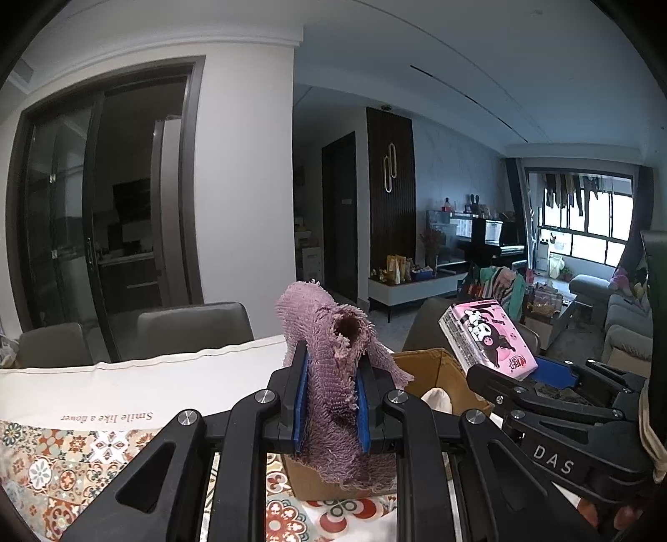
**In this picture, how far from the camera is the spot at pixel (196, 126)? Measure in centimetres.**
Somewhere near 111.3 centimetres.

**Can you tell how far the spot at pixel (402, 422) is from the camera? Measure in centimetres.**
About 6.9 centimetres from the camera.

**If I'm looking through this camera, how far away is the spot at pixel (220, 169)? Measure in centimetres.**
Depth: 124.1 centimetres.

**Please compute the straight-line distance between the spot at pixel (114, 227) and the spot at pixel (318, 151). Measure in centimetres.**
About 317.4 centimetres.

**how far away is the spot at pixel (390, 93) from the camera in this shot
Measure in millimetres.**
It's roughly 2142 millimetres from the lens.

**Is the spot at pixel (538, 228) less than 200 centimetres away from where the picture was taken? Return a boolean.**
False

